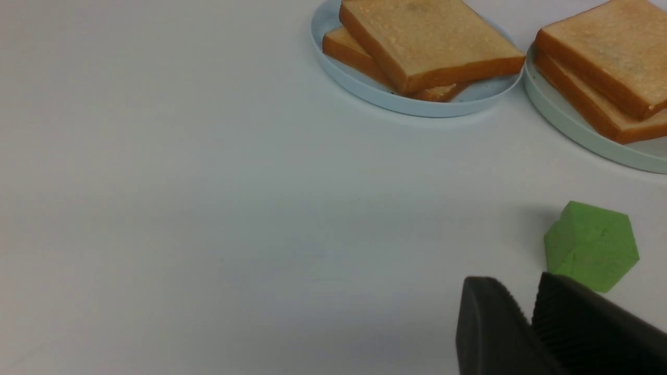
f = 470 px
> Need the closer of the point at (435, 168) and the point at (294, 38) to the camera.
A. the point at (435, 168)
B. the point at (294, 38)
A. the point at (435, 168)
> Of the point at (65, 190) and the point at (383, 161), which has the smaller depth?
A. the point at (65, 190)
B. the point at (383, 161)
A. the point at (65, 190)
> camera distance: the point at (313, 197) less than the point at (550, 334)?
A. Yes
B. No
B. No
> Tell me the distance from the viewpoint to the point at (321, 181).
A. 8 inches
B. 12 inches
B. 12 inches
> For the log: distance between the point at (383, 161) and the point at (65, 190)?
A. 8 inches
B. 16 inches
A. 8 inches
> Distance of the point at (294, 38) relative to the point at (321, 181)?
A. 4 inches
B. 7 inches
B. 7 inches
